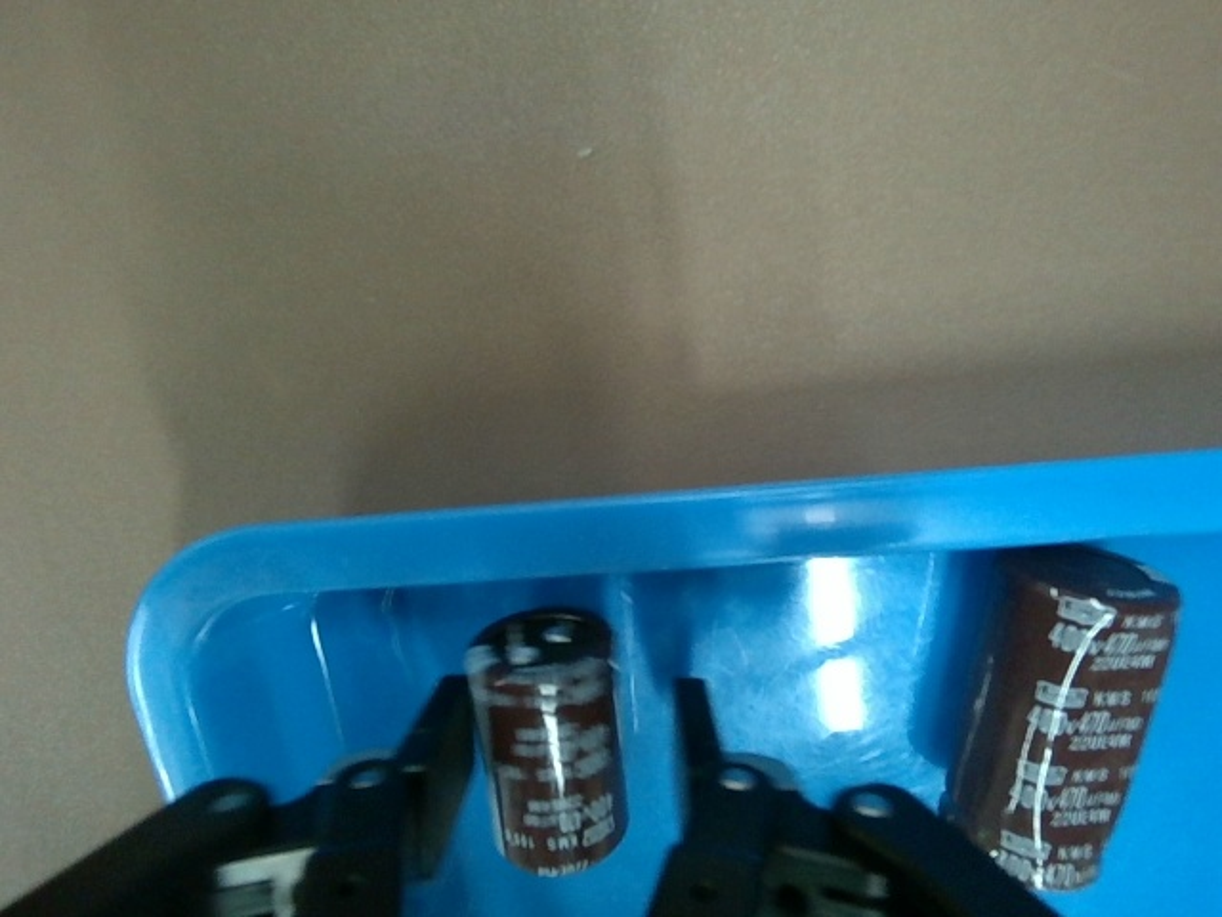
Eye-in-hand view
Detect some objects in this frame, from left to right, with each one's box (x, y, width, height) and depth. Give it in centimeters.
blue plastic tray: [128, 451, 1094, 466], 16.0 cm
brown cylindrical capacitor: [466, 608, 162, 269], 14.0 cm
brown cylindrical capacitor: [947, 546, 233, 344], 12.8 cm

